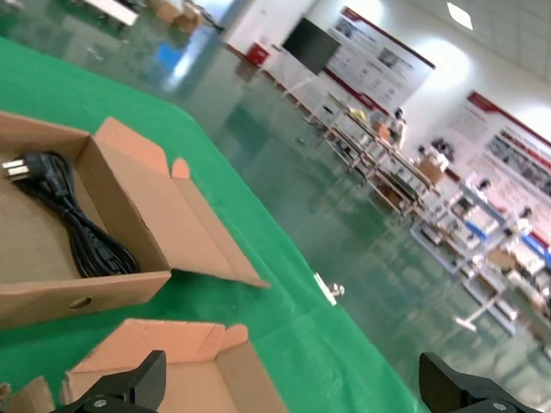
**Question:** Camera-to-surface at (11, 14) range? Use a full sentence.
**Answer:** From where the picture was taken, the surface at (11, 14) is about 2.78 m away.

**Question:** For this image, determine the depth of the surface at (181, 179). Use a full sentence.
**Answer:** Seen from the camera, the surface at (181, 179) lies at a depth of 0.66 m.

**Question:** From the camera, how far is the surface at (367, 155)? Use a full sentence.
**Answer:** The camera sees the surface at (367, 155) at a depth of 5.35 m.

